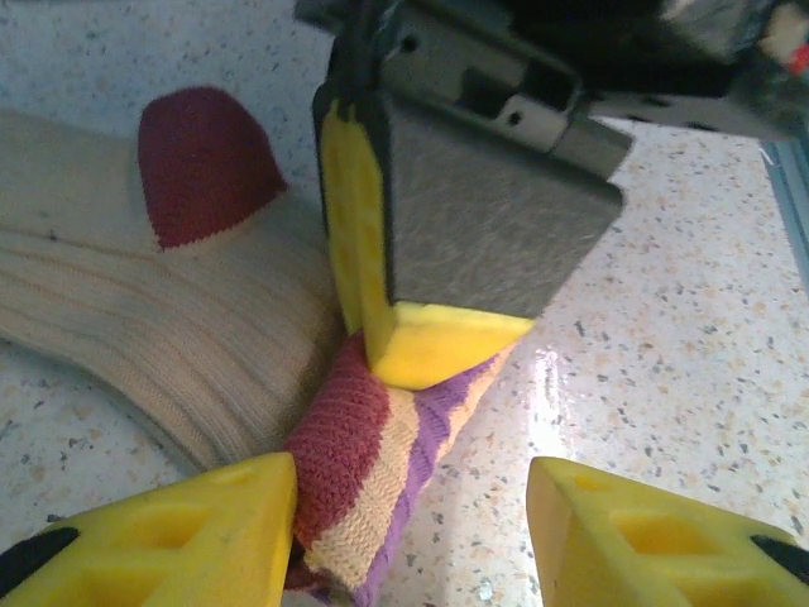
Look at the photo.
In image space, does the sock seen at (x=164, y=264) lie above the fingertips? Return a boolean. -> True.
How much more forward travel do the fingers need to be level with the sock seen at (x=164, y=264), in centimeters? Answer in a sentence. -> Projected onto the approach axis, the distance from the fingertips to the sock seen at (x=164, y=264) comes to 6.2 centimeters.
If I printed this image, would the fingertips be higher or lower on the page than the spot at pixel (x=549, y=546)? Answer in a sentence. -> In the image, the fingertips appear higher than the spot at pixel (x=549, y=546).
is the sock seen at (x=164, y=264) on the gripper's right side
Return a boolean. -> False
